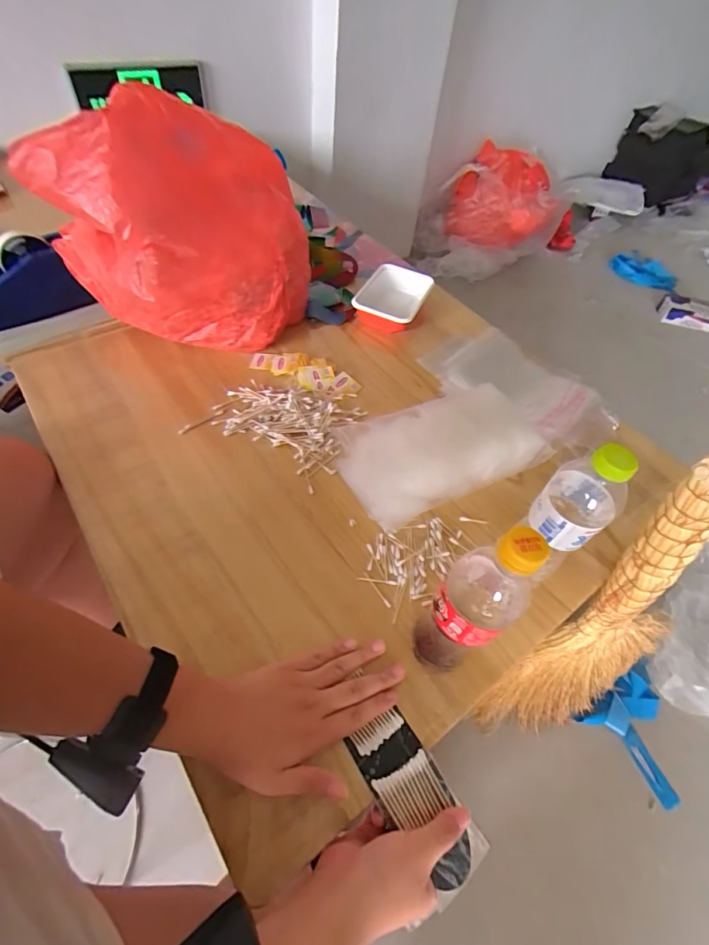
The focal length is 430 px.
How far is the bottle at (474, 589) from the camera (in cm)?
37.8
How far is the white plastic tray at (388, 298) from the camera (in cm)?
86.3
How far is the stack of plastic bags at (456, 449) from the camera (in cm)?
60.5
